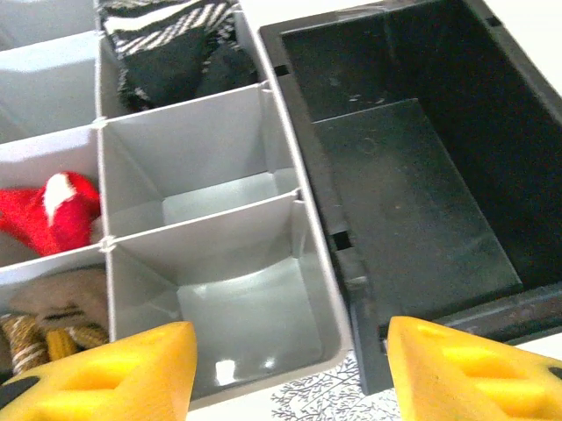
In terms of the image's left and right, which way does the grey organizer at (212,243) go to reach the black bin at (426,118)?
1) right
2) left
Answer: 1) right
relative to the camera, is the grey organizer at (212,243) farther or closer than the black bin at (426,118)?
1) closer
2) farther
Answer: 1) closer
To reach the grey organizer at (212,243), which vertical direction in the picture must the black bin at (426,118) travel?
1) down
2) up
Answer: 1) down
